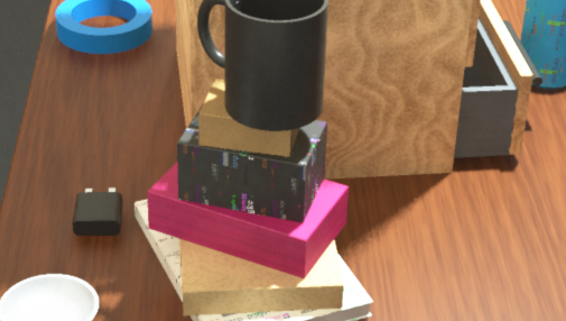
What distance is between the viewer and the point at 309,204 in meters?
1.09

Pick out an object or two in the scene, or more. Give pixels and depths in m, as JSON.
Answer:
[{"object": "bowl", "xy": [48, 308], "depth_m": 1.099}, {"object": "box", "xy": [253, 174], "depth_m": 1.061}, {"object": "mug", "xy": [270, 51], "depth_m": 0.985}, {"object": "charger", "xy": [98, 213], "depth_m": 1.186}]

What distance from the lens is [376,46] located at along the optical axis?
120.0 centimetres

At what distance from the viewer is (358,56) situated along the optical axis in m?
1.20

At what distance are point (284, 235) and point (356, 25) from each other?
0.23 m

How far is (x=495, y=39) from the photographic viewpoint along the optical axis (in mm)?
1332

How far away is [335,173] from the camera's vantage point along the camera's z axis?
1.27 meters

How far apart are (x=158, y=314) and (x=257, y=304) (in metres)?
0.09

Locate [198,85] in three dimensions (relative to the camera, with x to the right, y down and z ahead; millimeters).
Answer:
(-78, -69, 1199)

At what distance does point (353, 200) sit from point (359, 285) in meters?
0.15

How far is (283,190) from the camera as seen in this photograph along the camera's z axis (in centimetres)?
106.1

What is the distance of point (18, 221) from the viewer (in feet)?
3.96

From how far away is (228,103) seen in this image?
104.0cm

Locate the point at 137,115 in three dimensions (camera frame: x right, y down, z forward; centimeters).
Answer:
(-15.5, -4.8, 136.7)
